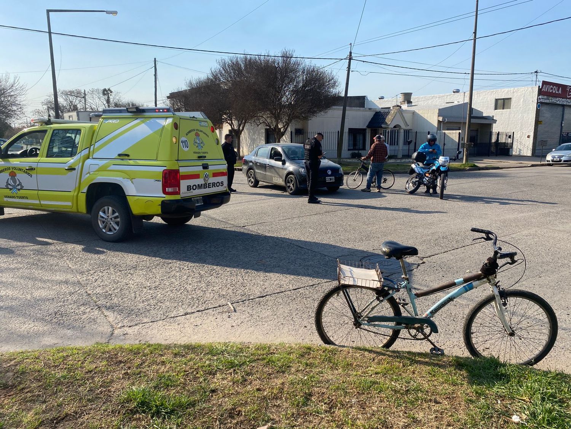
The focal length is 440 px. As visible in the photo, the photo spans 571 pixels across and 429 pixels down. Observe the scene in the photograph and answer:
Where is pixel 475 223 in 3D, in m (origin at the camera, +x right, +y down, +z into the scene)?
(4.03, 0.19, 9.34)

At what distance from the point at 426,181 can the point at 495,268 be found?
10.9 metres

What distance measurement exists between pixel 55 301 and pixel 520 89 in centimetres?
4626

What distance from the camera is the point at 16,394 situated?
2.95 m

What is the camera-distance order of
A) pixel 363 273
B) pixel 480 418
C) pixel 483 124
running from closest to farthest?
pixel 480 418
pixel 363 273
pixel 483 124

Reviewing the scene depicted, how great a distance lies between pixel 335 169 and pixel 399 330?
10.9 metres

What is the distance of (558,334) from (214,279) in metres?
3.97

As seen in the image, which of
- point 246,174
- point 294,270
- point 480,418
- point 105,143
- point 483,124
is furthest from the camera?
point 483,124

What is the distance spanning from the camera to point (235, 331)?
4379 millimetres

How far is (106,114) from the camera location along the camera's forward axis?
313 inches

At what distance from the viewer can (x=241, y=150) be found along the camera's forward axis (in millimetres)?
37406

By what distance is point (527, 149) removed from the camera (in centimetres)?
4141

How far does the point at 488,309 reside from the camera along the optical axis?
3662 millimetres

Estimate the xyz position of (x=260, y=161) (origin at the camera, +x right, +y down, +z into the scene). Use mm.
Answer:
(-881, -1883, 15547)

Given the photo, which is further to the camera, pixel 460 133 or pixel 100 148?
pixel 460 133

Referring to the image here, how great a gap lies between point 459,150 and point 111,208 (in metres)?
29.2

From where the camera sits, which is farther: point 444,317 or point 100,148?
point 100,148

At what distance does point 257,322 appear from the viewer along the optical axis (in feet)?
15.0

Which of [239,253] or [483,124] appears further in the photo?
[483,124]

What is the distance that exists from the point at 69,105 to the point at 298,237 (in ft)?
237

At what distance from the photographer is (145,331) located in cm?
438

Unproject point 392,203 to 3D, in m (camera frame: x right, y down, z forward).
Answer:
(2.98, -0.30, 12.24)

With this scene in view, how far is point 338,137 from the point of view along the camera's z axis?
1277 inches
